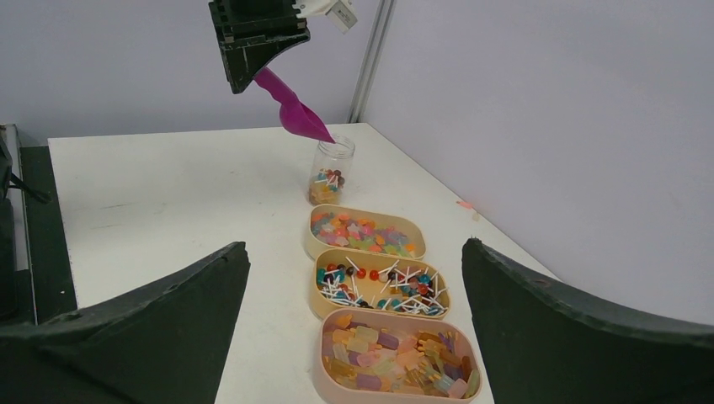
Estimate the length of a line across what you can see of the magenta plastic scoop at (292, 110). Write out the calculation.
True size: about 4.0 cm
Edges: (281, 122), (301, 102)
Size in pixels = sqrt((301 - 281)^2 + (122 - 102)^2) = 28 px
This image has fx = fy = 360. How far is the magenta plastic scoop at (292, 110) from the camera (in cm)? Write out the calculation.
Depth = focal length * true size / size in pixels = 360 * 4.0 / 28 = 51.4 cm
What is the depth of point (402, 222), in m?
0.623
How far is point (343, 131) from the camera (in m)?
0.949
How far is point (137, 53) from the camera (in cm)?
66.4
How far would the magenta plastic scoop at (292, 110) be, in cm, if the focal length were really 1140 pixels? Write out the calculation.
Depth = focal length * true size / size in pixels = 1140 * 4.0 / 28 = 162.9 cm
